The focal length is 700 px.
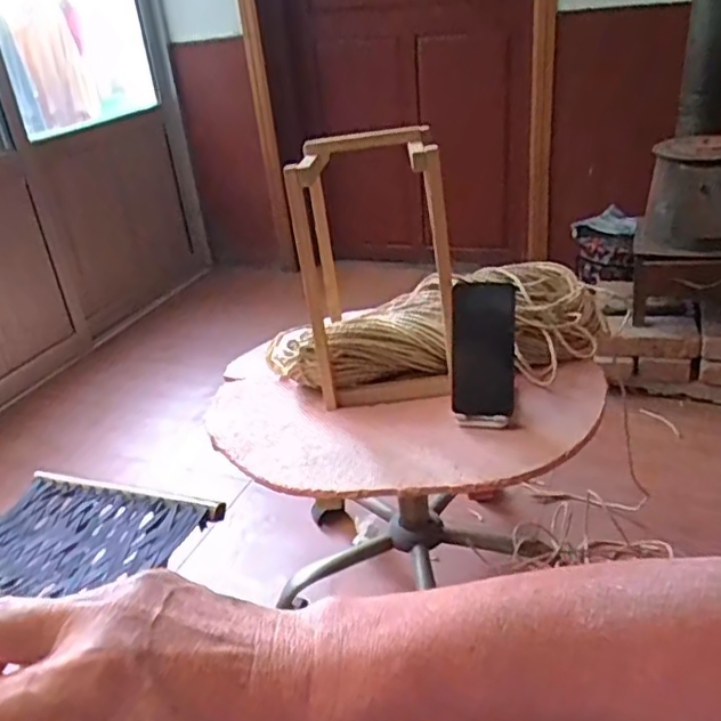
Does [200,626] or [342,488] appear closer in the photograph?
[200,626]

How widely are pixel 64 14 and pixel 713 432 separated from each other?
6.436 ft

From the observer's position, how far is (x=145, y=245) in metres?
2.129

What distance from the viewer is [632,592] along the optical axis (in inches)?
12.42

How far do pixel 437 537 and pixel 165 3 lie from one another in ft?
5.352

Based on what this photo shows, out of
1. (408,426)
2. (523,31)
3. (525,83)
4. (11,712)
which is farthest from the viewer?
(525,83)

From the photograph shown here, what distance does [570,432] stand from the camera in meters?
0.847

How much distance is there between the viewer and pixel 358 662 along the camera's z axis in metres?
0.296

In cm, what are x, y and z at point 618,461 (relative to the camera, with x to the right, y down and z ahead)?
(52.2, 20.4, 141.5)

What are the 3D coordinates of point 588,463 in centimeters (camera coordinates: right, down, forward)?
(44.9, 20.3, 137.9)

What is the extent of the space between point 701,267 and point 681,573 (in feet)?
4.341

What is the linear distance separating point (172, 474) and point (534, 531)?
786 millimetres

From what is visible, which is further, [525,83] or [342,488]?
[525,83]

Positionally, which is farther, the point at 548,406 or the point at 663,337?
the point at 663,337

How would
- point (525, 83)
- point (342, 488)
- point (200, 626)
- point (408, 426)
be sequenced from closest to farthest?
point (200, 626), point (342, 488), point (408, 426), point (525, 83)

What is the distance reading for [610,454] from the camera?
1.426 metres

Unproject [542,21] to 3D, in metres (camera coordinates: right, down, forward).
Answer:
(0.334, -0.623, 1.284)

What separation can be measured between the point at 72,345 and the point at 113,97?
77.0 centimetres

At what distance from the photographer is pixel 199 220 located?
7.678ft

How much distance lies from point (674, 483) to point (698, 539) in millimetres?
140

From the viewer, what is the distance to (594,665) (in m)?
0.301

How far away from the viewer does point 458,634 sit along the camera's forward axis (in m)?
0.305

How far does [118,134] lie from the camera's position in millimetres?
1950
